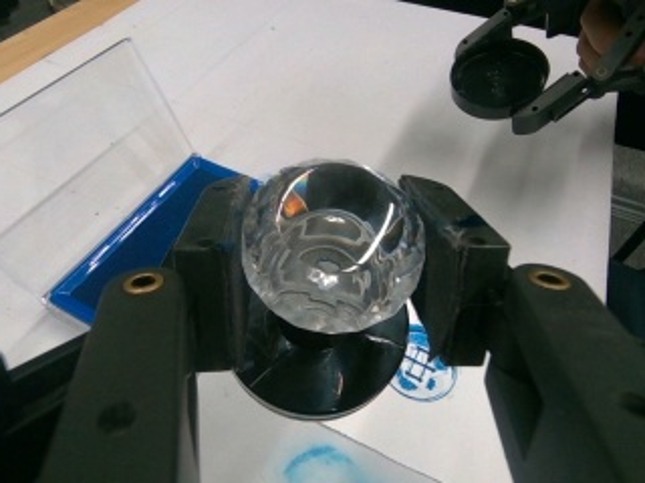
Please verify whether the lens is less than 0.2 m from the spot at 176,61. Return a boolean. false
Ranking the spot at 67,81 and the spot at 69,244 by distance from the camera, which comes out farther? the spot at 69,244
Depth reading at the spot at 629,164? 1.434 m
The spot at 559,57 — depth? 0.444 m
